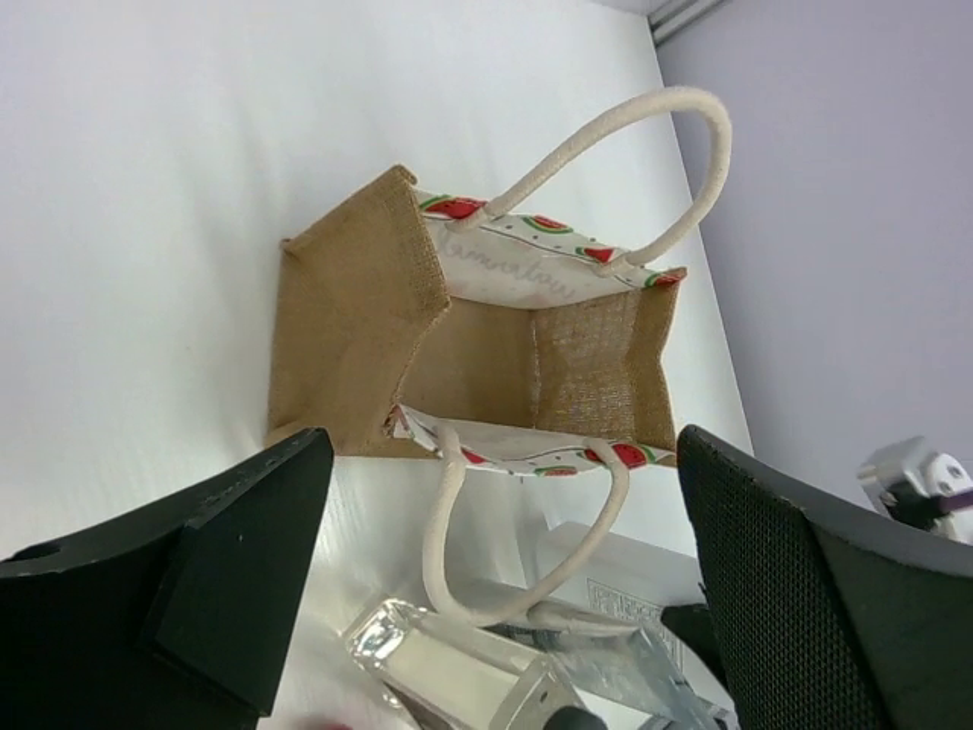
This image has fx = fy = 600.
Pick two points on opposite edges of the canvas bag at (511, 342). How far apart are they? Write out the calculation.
Physical size ≈ 24.8 cm
Edge pixels: (278, 300), (661, 370)
Apparent size = √((661 - 278)² + (370 - 300)²) = 389 px
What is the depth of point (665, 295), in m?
0.389
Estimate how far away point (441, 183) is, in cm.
47.2
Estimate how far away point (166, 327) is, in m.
0.339
